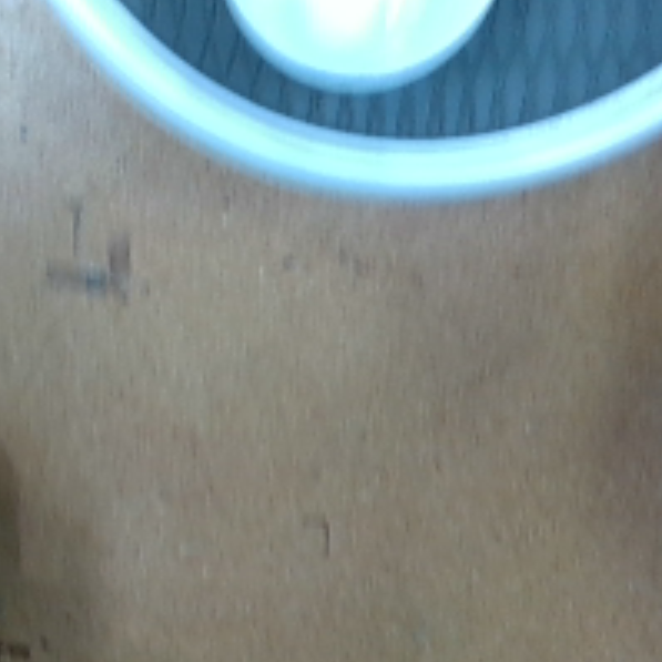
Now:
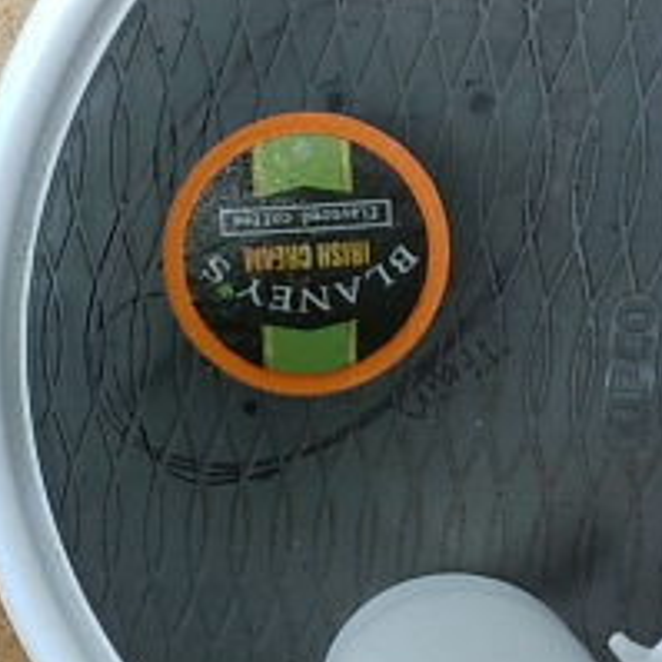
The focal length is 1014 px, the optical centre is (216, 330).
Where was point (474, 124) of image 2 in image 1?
out of view
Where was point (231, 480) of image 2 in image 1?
out of view
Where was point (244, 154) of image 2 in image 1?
out of view
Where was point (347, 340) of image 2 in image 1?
out of view
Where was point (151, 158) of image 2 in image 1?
out of view
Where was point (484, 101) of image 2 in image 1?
out of view
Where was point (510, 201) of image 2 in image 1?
out of view
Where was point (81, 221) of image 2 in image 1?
out of view
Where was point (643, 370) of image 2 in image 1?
out of view
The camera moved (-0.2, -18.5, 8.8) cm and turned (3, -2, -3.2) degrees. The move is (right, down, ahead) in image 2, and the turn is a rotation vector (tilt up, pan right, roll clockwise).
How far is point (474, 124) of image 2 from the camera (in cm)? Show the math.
Same point in image 1: out of view, so can't triangulate
Estimated depth ≈ 21.7 cm
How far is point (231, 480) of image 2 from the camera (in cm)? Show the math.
Same point in image 1: out of view, so can't triangulate
Estimated depth ≈ 23.8 cm
